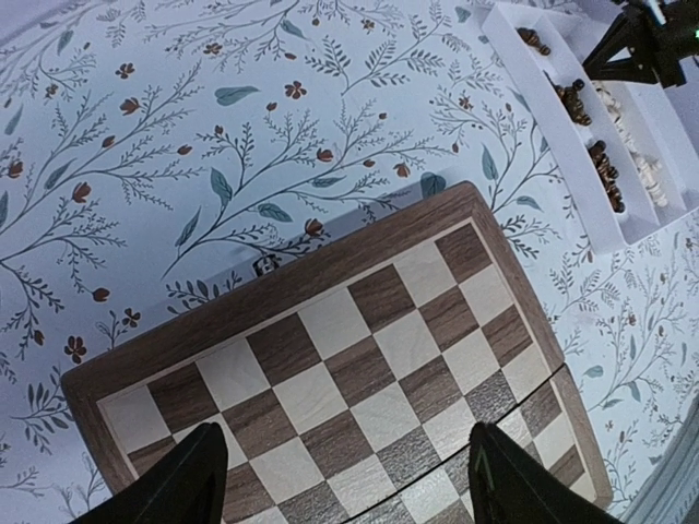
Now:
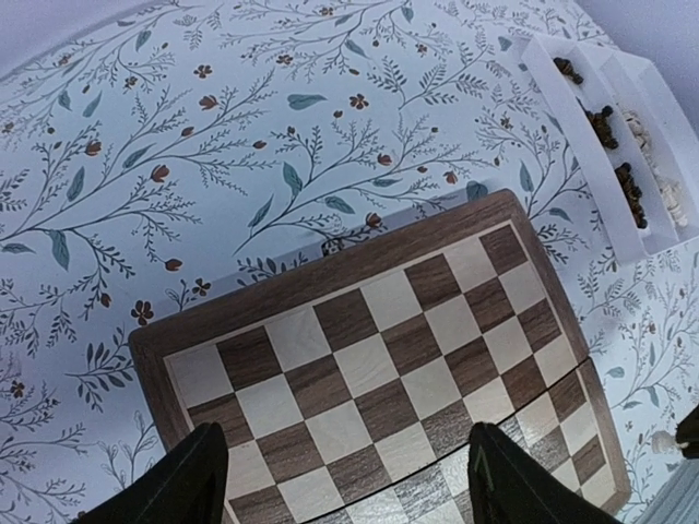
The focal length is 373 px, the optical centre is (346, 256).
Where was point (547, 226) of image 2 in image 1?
[515, 218]
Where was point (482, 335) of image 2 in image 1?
[441, 354]
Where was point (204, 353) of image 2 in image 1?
[136, 395]
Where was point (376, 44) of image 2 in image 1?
[316, 22]
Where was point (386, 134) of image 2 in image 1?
[326, 126]
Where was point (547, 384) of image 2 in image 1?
[518, 400]
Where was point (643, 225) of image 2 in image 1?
[621, 209]
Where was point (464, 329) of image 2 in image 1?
[420, 348]
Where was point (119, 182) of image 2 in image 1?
[42, 206]
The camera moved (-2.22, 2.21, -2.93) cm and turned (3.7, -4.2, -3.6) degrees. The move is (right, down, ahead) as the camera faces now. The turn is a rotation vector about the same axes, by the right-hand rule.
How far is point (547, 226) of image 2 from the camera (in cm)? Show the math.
In image 1: (515, 218)
Lens distortion: too large to triangulate
Depth ≈ 28.8 cm
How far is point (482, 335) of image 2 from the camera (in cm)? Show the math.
In image 1: (441, 354)
Lens distortion: too large to triangulate
Depth ≈ 22.5 cm
